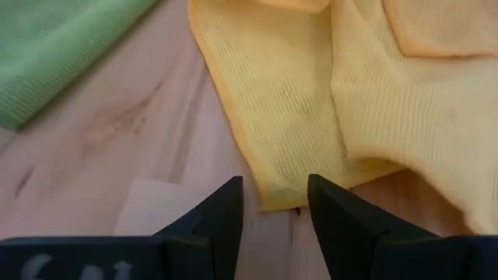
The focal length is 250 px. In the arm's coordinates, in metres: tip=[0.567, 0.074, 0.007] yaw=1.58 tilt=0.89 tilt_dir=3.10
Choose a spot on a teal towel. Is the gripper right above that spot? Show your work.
Teal towel: pixel (57, 32)
Where the gripper would land: (274, 186)
Offset right in the image ≈ -0.112 m
Offset up in the image ≈ 0.076 m
Image right, in the arm's axes = (cos(yaw), sin(yaw)) = (cos(1.58), sin(1.58)) = (-0.009, 1.000)
Image up, in the arm's axes = (-sin(yaw), cos(yaw)) = (-1.000, -0.009)
Move = offset right × image right + offset up × image up = -0.112 × (-0.009, 1.000) + 0.076 × (-1.000, -0.009) = (-0.075, -0.113) m
Goal = tip + move = (0.567, 0.074) + (-0.075, -0.113) = (0.492, -0.039) m
Distance to move = √((-0.075)² + (-0.113)²) = 0.136 m
Lined up (within 0.02 m)? 0.136 ≥ 0.02, so no
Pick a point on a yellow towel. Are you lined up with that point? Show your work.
Yellow towel: pixel (407, 112)
Where the gripper would land: (274, 186)
Offset right in the image ≈ 0.061 m
Offset up in the image ≈ 0.032 m
Image right, in the arm's axes = (cos(yaw), sin(yaw)) = (cos(1.58), sin(1.58)) = (-0.009, 1.000)
Image up, in the arm's axes = (-sin(yaw), cos(yaw)) = (-1.000, -0.009)
Move = offset right × image right + offset up × image up = 0.061 × (-0.009, 1.000) + 0.032 × (-1.000, -0.009) = (-0.033, 0.061) m
Goal = tip + move = (0.567, 0.074) + (-0.033, 0.061) = (0.534, 0.135) m
Distance to move = √((-0.033)² + 0.061²) = 0.069 m
Lined up (within 0.02 m)? 0.069 ≥ 0.02, so no
